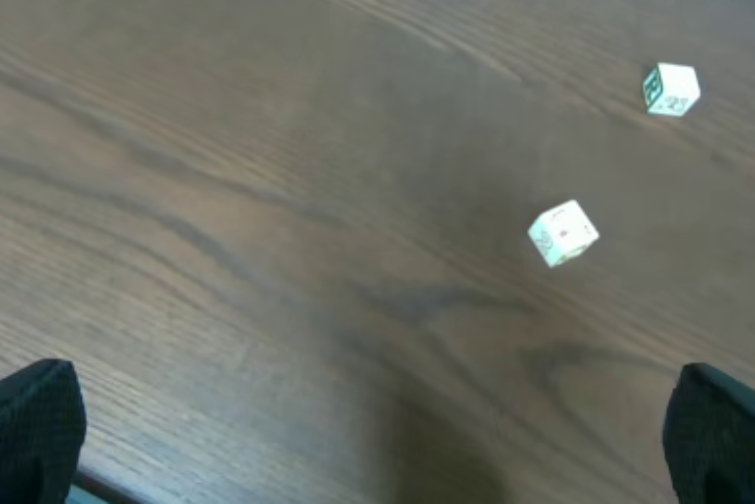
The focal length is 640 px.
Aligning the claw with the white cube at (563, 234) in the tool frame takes 129 millimeters to the right and 154 millimeters down.
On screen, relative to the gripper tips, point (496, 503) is lower.
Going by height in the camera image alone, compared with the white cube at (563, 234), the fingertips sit lower.
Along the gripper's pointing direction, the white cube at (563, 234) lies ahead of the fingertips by 292 millimeters.
